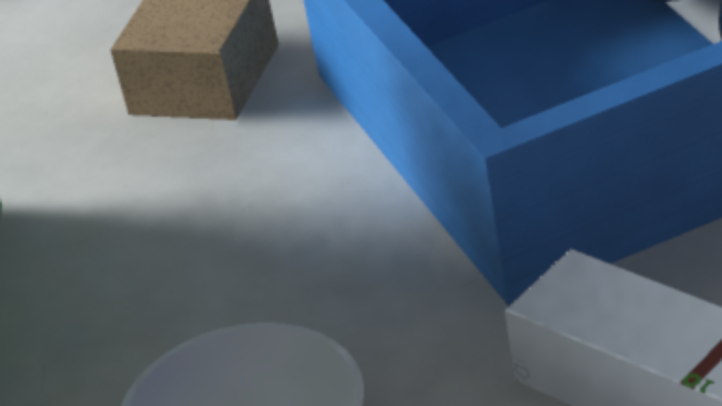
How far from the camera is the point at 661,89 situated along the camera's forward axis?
0.85m

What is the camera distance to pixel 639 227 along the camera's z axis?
888mm

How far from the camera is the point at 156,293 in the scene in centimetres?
92.5

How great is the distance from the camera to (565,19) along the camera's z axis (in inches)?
40.67

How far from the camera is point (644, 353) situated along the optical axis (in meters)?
0.79

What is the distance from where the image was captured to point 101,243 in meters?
0.96
